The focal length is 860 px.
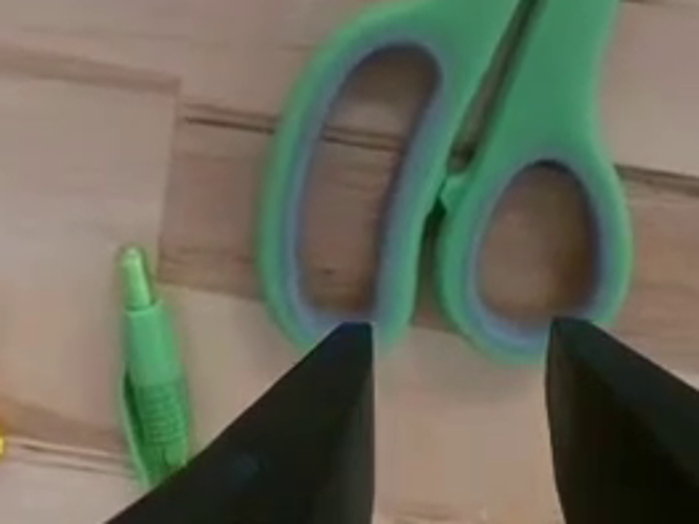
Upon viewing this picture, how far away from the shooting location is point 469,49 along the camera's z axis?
15.1cm

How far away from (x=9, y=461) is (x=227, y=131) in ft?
0.308

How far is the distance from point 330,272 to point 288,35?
0.049 m

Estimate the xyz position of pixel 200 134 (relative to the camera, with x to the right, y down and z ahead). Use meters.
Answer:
(-0.029, -0.025, 0.168)

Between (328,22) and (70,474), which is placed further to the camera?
(70,474)

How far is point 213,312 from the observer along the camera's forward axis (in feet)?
0.603

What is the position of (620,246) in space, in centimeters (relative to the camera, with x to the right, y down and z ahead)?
(5.4, -0.3, 17.0)

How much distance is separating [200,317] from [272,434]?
0.113 metres

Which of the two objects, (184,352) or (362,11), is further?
(184,352)

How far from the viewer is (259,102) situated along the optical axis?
165 mm

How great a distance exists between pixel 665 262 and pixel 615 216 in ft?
0.067

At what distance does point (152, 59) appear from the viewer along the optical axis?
0.162m

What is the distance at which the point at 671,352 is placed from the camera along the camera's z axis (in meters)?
0.188

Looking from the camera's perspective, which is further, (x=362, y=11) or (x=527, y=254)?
(x=527, y=254)

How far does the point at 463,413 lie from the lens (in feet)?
0.638

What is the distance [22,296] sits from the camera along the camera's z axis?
0.183m

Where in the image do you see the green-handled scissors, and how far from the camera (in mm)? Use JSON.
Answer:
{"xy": [564, 51], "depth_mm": 152}

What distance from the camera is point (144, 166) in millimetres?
170
